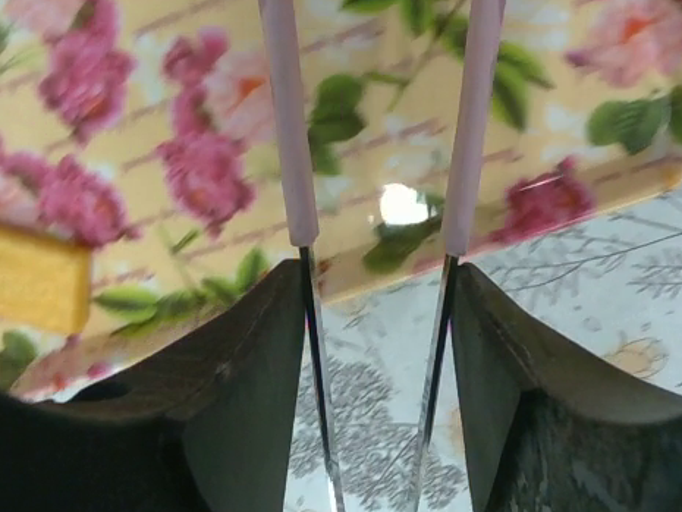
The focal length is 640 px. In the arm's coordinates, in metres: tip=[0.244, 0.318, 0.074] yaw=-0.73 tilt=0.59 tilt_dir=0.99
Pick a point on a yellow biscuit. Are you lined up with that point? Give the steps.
Yellow biscuit: pixel (11, 273)
Where the gripper would land: (399, 199)
Error right in the image ≈ -0.137 m
Error up in the image ≈ -0.027 m
Image right, in the arm's axes = (cos(yaw), sin(yaw)) = (cos(-0.73), sin(-0.73)) = (0.745, -0.667)
Image up, in the arm's axes = (-sin(yaw), cos(yaw)) = (0.667, 0.745)
Move = error right × image right + error up × image up = -0.137 × (0.745, -0.667) + (-0.027) × (0.667, 0.745) = (-0.120, 0.071) m
Goal = tip + move = (0.244, 0.318) + (-0.120, 0.071) = (0.124, 0.389) m
Length of the move = √((-0.120)² + 0.071²) = 0.139 m
Lined up (within 0.02 m)? 0.139 ≥ 0.02, so no
